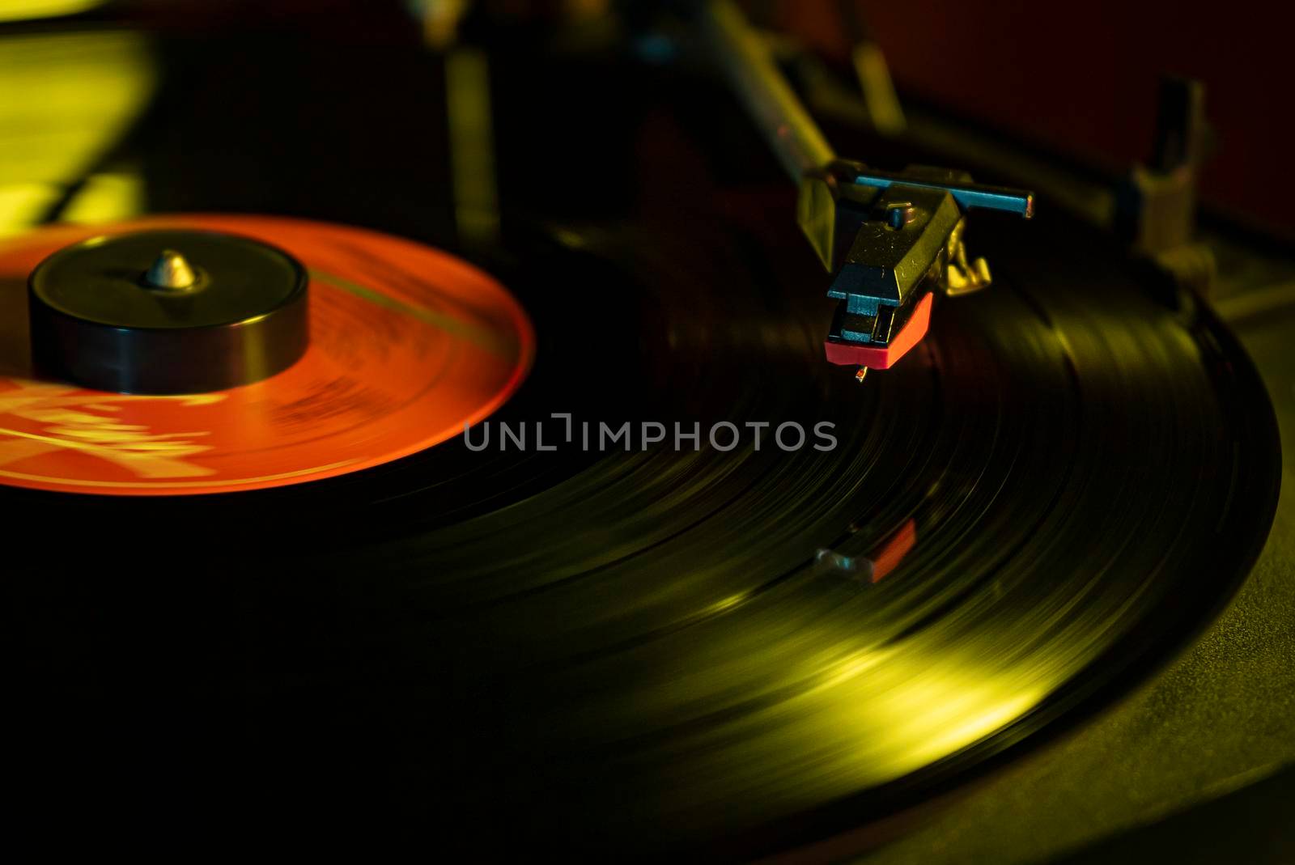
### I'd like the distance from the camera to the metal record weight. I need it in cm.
About 31.7cm

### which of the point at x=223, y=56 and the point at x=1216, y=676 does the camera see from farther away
The point at x=223, y=56

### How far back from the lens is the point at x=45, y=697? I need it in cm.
About 24.8cm

